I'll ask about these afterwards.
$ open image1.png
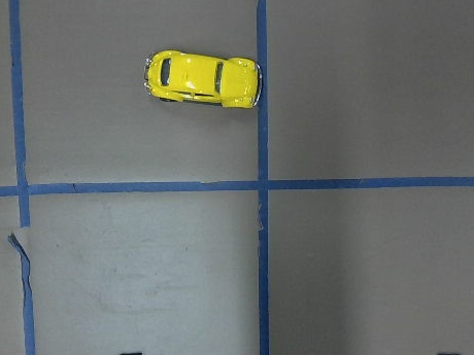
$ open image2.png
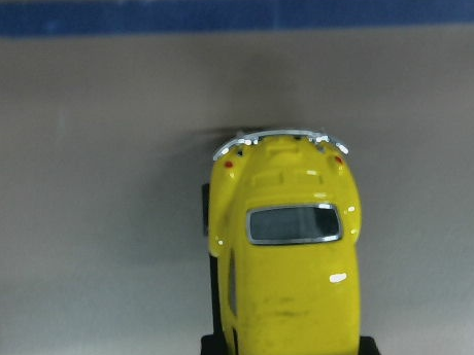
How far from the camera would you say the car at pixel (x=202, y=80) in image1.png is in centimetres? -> 45 centimeters
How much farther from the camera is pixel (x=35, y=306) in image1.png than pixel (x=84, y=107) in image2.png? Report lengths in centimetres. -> 33 centimeters
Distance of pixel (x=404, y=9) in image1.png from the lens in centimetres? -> 49 centimeters
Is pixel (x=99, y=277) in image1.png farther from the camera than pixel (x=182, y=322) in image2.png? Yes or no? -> Yes
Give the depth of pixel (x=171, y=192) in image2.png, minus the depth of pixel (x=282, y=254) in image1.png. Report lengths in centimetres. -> -32 centimeters
